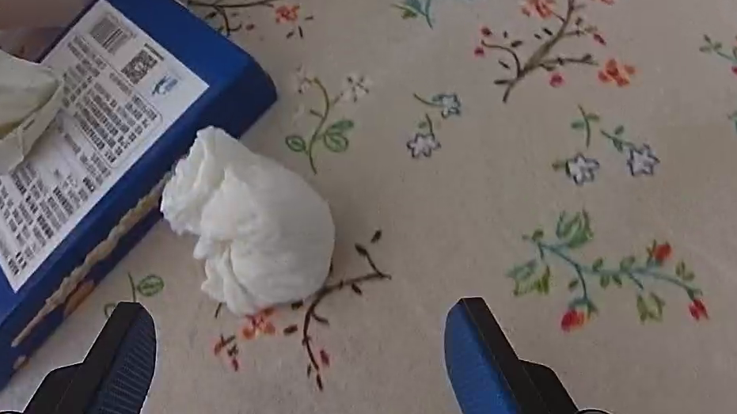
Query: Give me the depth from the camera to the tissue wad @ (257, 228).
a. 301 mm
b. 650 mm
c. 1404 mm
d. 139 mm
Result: d. 139 mm
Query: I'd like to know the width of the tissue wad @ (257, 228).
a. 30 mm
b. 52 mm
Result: b. 52 mm
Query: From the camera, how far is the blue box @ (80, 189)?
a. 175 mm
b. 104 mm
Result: a. 175 mm
